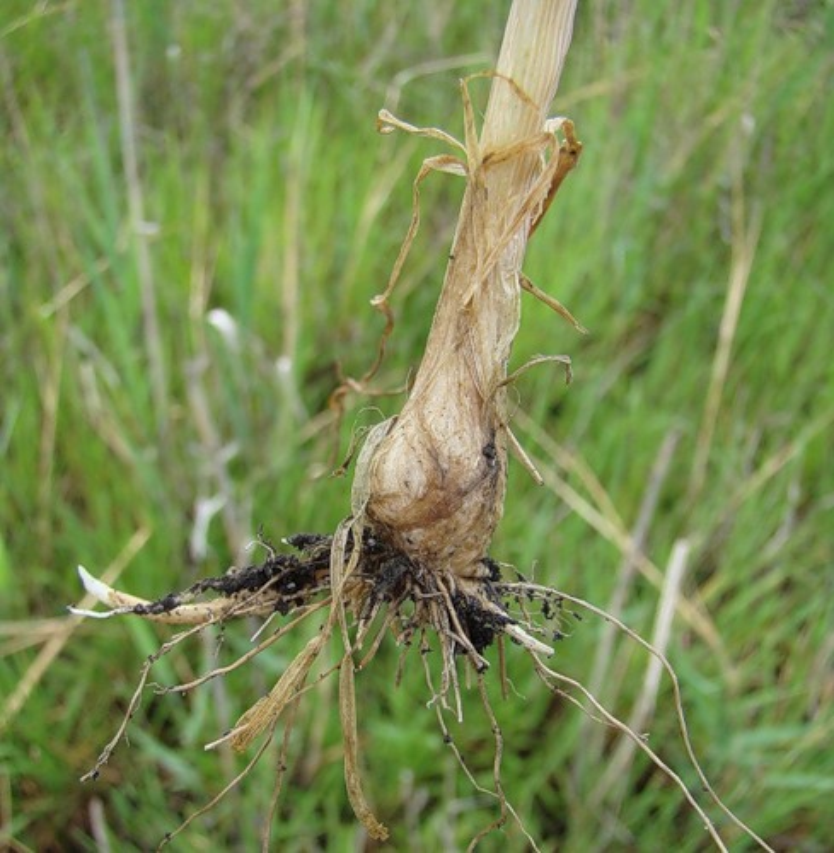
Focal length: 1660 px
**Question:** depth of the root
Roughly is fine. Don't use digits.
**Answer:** Twenty-two centimetres.

